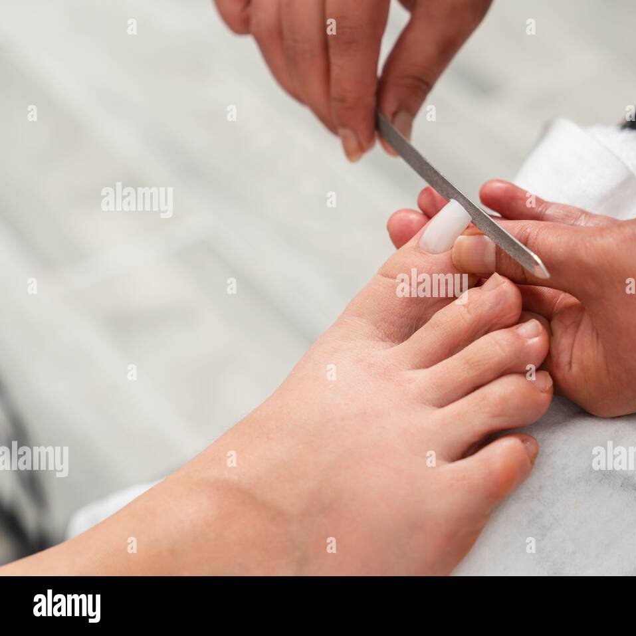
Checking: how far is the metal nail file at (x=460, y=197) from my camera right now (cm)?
40.5 cm.
